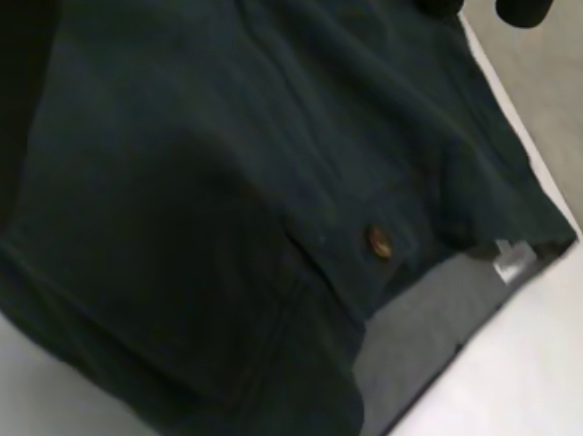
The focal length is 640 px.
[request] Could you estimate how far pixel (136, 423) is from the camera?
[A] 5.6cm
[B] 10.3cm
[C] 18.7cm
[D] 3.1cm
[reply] [C]
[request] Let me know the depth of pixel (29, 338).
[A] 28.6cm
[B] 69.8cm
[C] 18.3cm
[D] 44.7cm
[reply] [C]
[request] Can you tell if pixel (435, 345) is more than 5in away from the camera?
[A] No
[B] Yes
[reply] [B]
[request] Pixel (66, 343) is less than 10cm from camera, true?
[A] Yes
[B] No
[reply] [B]
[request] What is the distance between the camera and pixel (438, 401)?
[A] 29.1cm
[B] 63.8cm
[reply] [A]
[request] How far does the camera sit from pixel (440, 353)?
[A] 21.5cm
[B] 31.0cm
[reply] [B]
